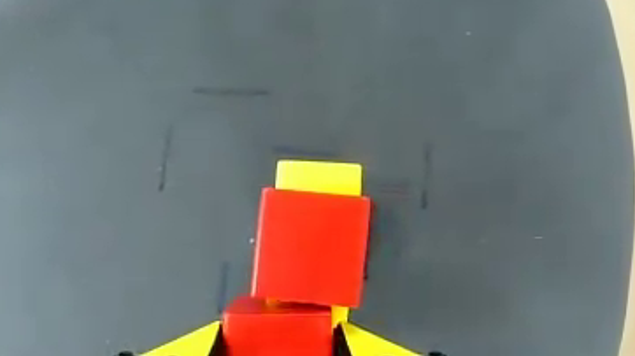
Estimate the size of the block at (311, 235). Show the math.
Real size ~ 3.0 cm
Edges: (305, 303), (316, 193)
Size in the image = sqrt((316 - 305)**2 + (303 - 193)**2) = 111 px
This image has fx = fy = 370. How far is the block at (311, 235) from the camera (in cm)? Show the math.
Depth = focal length * real size / size in the image = 370 * 3.0 / 111 = 10.0 cm
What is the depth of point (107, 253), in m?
0.227
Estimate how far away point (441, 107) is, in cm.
21.7
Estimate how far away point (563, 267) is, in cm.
19.6
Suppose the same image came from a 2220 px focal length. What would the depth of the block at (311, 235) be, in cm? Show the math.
Depth = focal length * real size / size in the image = 2220 * 3.0 / 111 = 60.0 cm
